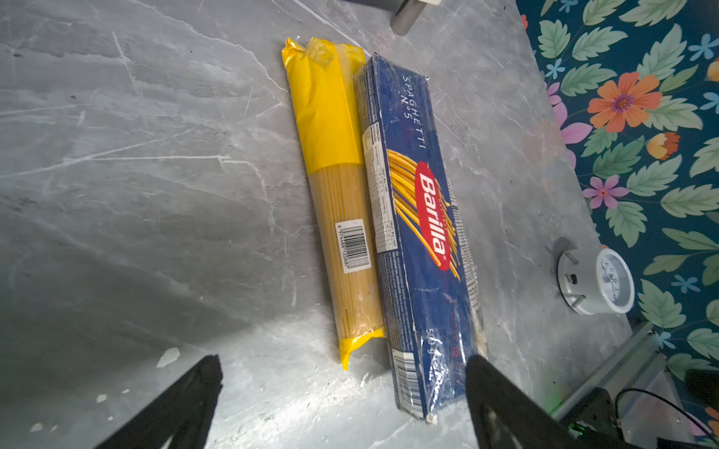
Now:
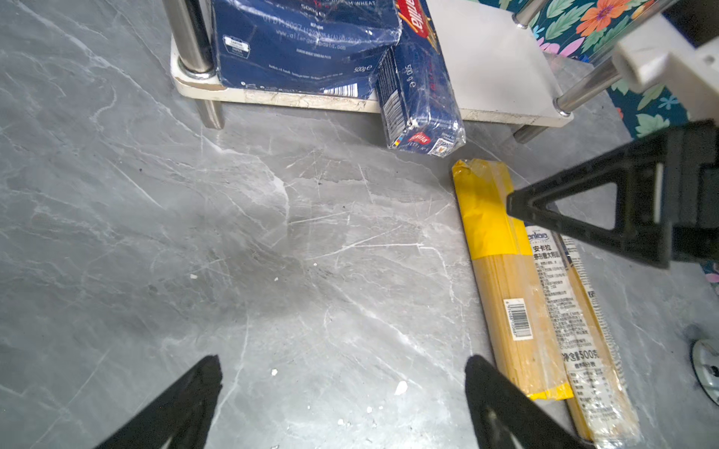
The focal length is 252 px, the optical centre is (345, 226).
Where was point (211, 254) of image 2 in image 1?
out of view
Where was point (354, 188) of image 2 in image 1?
[100, 69]
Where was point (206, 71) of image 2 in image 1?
out of view
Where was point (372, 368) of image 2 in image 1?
[113, 337]
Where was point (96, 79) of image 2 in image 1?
out of view
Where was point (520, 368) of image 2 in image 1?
[351, 306]
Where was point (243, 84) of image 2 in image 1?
out of view
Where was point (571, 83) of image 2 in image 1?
out of view
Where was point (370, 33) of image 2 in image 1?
out of view
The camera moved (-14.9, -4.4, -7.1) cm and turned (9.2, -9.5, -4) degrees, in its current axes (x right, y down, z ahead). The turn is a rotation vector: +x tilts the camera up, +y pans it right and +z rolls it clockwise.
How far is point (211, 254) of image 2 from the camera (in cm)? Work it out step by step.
Match in image 1: out of view, so can't triangulate
Depth ≈ 23.0 cm
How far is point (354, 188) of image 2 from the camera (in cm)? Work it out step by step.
Match in image 1: (100, 69)
Lens distortion: small, but non-square pixels can throw off triangulation
Depth ≈ 29.5 cm
